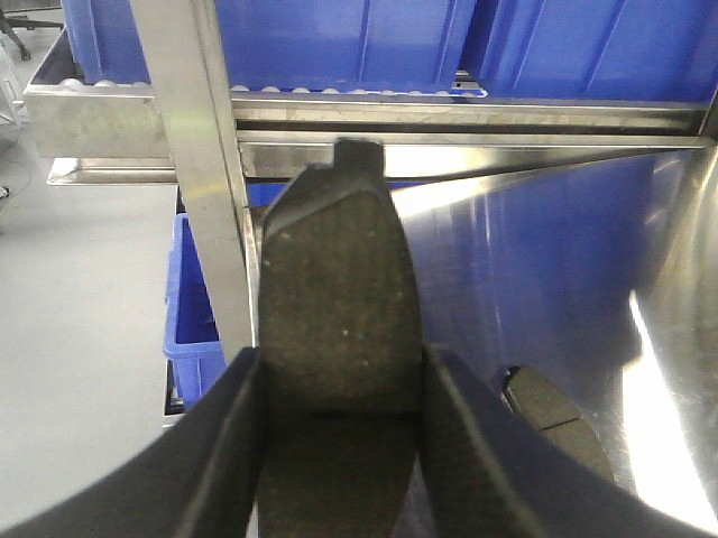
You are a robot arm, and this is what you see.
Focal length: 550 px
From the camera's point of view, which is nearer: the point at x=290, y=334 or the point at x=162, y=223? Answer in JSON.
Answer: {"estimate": "point at x=290, y=334"}
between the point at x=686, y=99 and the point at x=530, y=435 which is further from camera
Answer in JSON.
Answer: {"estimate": "point at x=686, y=99"}
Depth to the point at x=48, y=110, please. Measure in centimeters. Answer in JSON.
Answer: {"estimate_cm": 52.8}
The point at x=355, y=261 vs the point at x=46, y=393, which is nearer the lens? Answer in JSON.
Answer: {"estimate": "point at x=355, y=261"}
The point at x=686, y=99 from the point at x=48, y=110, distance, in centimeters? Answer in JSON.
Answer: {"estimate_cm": 74.8}
